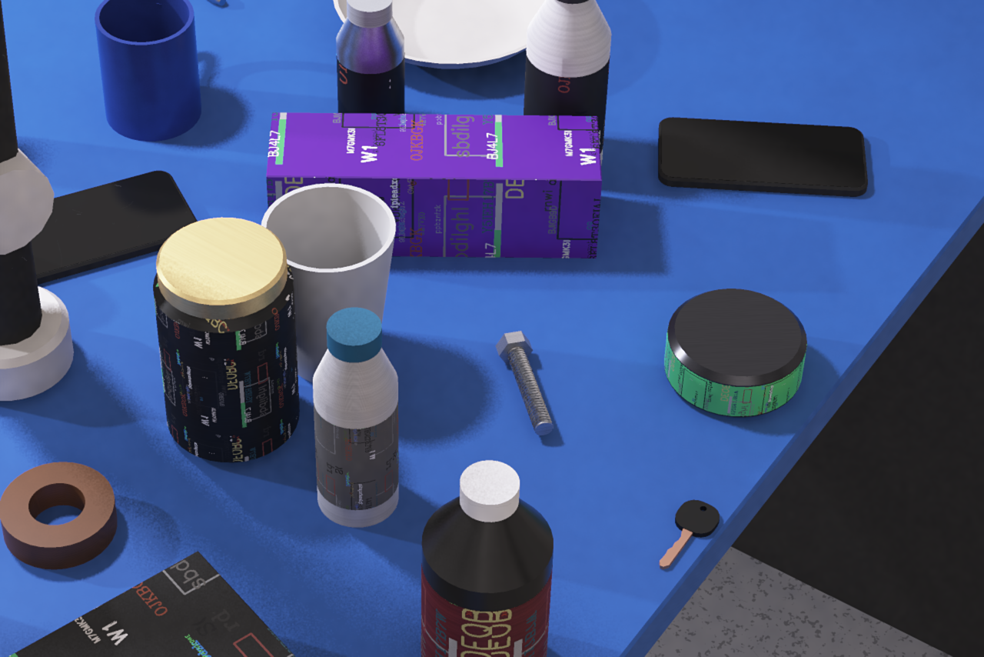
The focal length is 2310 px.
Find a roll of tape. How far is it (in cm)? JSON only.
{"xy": [62, 538], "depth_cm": 129.2}
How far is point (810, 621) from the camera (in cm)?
243.8
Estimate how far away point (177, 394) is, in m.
1.33
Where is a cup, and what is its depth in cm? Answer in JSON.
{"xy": [330, 242], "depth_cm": 140.9}
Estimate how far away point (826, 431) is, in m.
2.32
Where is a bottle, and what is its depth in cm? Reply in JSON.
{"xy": [356, 422], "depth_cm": 126.8}
